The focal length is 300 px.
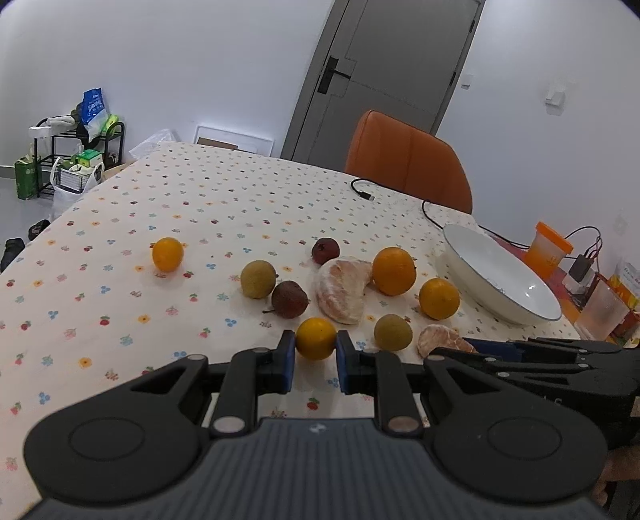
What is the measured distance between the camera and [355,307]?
0.725ft

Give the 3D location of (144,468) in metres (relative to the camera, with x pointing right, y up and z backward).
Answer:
(-0.033, -0.038, -0.040)

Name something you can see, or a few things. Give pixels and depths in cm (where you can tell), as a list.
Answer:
- black cable [362, 192]
- small orange [316, 338]: 14.9 cm
- orange chair [404, 160]: 77.4 cm

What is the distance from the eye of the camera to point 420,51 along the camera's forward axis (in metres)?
1.378

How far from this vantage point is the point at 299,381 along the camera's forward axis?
0.163m

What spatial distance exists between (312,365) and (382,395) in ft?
0.347

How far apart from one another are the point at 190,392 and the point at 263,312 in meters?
0.125

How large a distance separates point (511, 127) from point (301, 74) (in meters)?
1.153

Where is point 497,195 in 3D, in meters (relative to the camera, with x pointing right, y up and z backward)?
(0.846, 0.340, -1.184)

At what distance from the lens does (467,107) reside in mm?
1411

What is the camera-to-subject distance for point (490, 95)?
47.80 inches

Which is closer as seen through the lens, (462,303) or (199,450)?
(199,450)

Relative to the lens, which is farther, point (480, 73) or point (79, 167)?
point (480, 73)

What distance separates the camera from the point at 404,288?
25.7cm

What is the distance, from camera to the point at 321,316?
8.51 inches

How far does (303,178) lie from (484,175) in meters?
1.214

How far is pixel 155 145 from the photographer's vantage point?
52.04 inches

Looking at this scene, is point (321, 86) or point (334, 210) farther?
point (321, 86)
